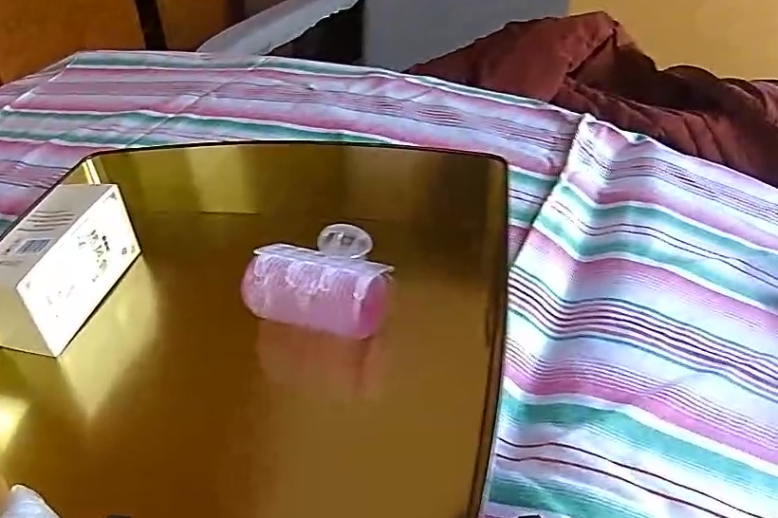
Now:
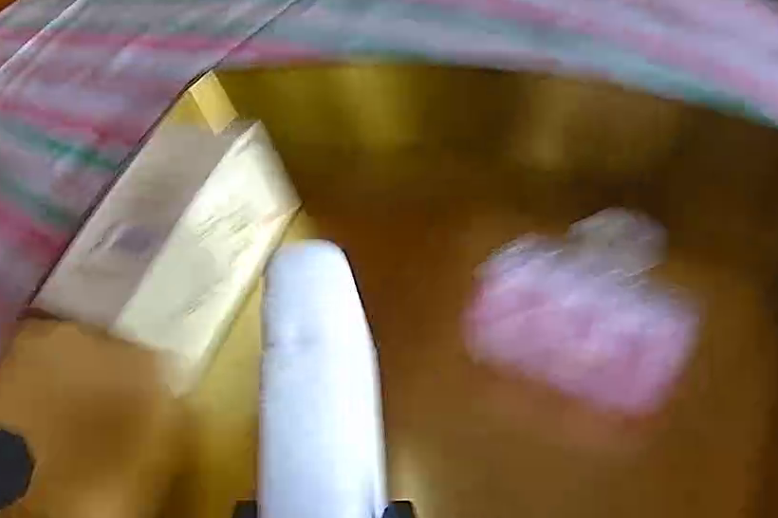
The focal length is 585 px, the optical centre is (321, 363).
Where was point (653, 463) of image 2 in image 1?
[375, 374]
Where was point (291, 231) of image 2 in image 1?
[135, 265]
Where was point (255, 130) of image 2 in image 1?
[118, 189]
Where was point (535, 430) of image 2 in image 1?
[289, 360]
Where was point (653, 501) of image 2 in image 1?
[374, 396]
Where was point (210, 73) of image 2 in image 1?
[90, 157]
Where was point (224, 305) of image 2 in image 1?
[86, 302]
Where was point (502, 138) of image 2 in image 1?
[285, 196]
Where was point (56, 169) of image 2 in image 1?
out of view
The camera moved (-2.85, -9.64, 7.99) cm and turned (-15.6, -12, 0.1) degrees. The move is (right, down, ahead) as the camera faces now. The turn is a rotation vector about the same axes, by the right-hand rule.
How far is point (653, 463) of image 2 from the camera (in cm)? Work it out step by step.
Match in image 1: (375, 374)
Lens distortion: too large to triangulate
Estimated depth ≈ 16.3 cm
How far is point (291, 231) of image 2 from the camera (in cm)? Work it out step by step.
Match in image 1: (135, 265)
Lens distortion: too large to triangulate
Estimated depth ≈ 25.3 cm
